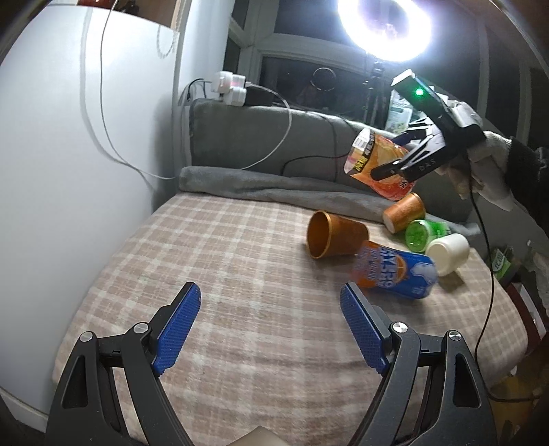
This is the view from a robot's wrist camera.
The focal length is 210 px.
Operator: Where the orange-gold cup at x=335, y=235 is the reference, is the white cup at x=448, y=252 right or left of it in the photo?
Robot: right
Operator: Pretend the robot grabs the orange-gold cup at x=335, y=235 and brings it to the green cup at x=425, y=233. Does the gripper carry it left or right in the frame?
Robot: right
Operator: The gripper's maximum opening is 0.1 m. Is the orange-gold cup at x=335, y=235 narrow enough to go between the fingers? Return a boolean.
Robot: True
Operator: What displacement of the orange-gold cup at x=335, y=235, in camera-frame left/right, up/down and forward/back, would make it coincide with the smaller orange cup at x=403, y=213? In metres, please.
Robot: right: 0.186, up: 0.041, forward: 0.093
